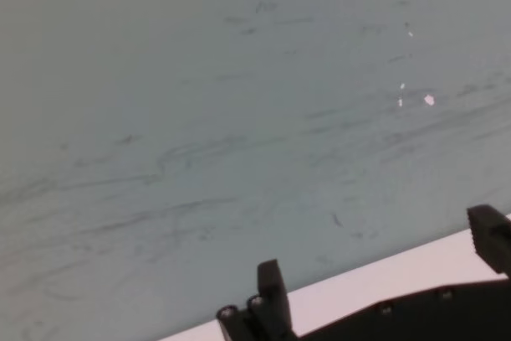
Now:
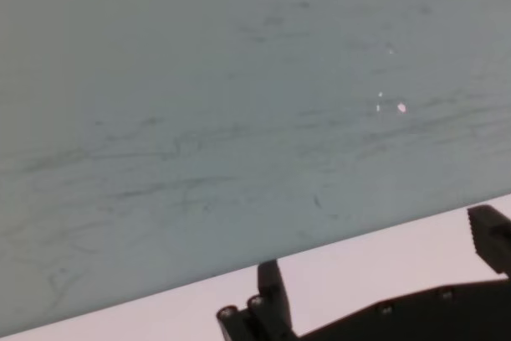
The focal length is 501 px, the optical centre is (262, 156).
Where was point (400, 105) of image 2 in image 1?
[427, 98]
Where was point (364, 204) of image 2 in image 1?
[391, 218]
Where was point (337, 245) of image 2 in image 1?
[363, 269]
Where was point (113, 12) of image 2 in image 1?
[70, 13]
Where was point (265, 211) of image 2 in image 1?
[273, 235]
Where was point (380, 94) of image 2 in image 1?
[401, 86]
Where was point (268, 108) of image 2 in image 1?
[268, 113]
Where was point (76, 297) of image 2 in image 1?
out of view
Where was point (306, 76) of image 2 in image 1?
[310, 72]
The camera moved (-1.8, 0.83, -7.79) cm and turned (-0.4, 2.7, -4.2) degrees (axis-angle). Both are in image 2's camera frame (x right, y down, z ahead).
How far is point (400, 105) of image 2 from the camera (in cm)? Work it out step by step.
Match in image 1: (427, 98)
Lens distortion: small
Without the rotation = (427, 98) rotated by (0.4, -2.7, 4.2) degrees = (405, 107)
Parallax in x = 405 - 400 = 5 px, too small to triangulate
Estimated depth ~ 51.2 cm
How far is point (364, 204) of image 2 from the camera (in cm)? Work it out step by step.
Match in image 1: (391, 218)
Lens distortion: small
Without the rotation = (391, 218) rotated by (0.4, -2.7, 4.2) degrees = (361, 222)
Parallax in y = 222 - 204 = 18 px
Pixels from centre = 222 - 156 = 66 px
Depth = (focal length * move down - pixels from centre * move ahead) / parallax = (501 * 0.83 - 66 * (-7.79)) / 18 = (415.83 - (-514.14)) / 18 = 929.97 / 18 = 51.7 cm
